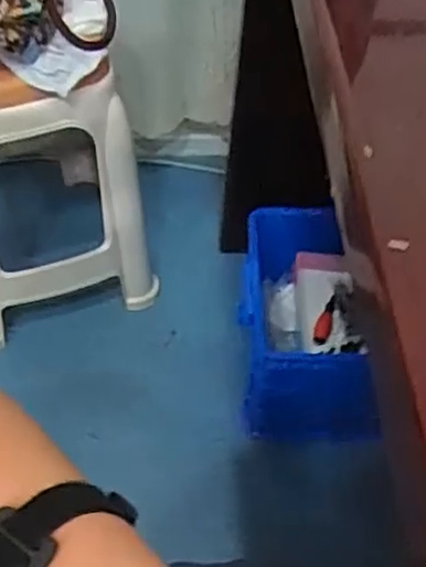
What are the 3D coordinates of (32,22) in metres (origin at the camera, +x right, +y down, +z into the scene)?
(-0.223, -0.313, 0.926)

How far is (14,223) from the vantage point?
5.278 ft

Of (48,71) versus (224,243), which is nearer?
(48,71)

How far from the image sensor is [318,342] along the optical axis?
1088mm

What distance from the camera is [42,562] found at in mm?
268

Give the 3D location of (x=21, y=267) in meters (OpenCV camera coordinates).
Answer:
(-0.314, -0.025, 1.179)

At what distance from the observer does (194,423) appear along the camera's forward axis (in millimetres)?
1333

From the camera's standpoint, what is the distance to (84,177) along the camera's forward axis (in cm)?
144.7

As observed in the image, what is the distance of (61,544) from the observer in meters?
0.27

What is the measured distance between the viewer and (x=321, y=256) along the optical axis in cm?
117.0

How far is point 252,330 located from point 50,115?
41.7 centimetres

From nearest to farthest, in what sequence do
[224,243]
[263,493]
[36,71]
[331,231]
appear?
[36,71]
[331,231]
[263,493]
[224,243]

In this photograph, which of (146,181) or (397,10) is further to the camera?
(146,181)

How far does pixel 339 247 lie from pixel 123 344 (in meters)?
0.42

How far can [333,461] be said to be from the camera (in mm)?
1202

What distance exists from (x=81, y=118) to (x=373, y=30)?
0.48 m

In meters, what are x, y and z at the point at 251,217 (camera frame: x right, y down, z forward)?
(0.055, -0.097, 1.178)

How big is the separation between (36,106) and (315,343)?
0.51 metres

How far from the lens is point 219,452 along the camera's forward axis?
1329 millimetres

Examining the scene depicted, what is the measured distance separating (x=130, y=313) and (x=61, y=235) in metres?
0.36

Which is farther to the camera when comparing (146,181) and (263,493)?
(146,181)

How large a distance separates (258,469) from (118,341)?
1.123ft

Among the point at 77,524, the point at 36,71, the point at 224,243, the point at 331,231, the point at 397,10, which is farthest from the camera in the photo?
the point at 224,243
